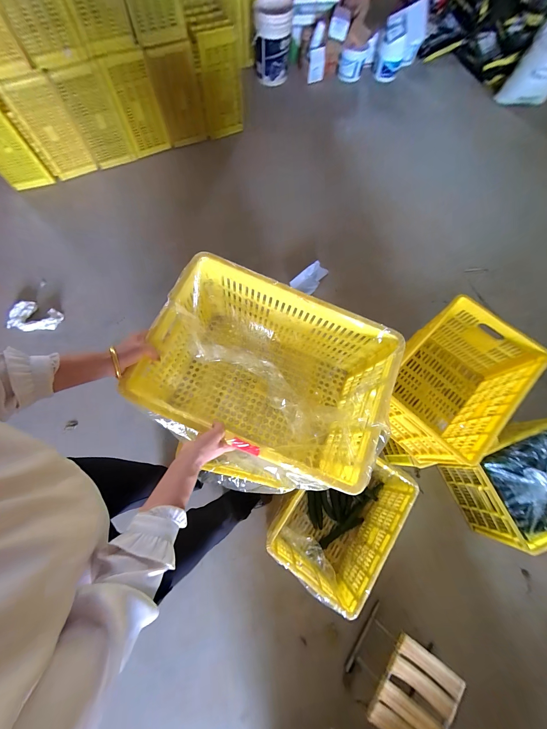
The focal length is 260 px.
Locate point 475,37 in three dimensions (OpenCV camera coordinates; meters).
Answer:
(0.996, -1.620, 1.392)

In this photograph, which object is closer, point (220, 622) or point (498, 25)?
point (220, 622)

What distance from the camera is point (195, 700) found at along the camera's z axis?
902 millimetres

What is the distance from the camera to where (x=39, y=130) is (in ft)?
5.646

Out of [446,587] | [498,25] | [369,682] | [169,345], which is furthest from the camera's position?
[498,25]

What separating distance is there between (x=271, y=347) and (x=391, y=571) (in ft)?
3.648

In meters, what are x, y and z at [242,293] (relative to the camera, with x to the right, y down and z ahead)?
(-0.087, -0.188, 0.699)

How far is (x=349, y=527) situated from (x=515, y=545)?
56.2 cm

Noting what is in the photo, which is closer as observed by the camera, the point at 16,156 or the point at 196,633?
the point at 196,633

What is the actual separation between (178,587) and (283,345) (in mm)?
1103

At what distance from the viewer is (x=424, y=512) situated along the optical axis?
120.6 centimetres

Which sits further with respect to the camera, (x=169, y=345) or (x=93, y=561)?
(x=169, y=345)

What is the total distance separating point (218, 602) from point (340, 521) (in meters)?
0.621

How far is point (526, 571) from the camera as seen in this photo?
1.010 metres

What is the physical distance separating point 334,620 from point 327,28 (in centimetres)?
302.1

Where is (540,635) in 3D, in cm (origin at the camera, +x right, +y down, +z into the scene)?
(96.4, 98.2, 93.4)

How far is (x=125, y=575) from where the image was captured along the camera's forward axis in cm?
29.5

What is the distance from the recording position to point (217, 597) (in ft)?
3.467

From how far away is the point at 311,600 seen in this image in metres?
1.056

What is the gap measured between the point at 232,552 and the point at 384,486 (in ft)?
2.435

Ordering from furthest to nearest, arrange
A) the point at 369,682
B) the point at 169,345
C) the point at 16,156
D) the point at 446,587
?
the point at 16,156 → the point at 446,587 → the point at 369,682 → the point at 169,345

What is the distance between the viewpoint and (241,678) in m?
0.951

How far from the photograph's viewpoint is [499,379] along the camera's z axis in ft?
3.140
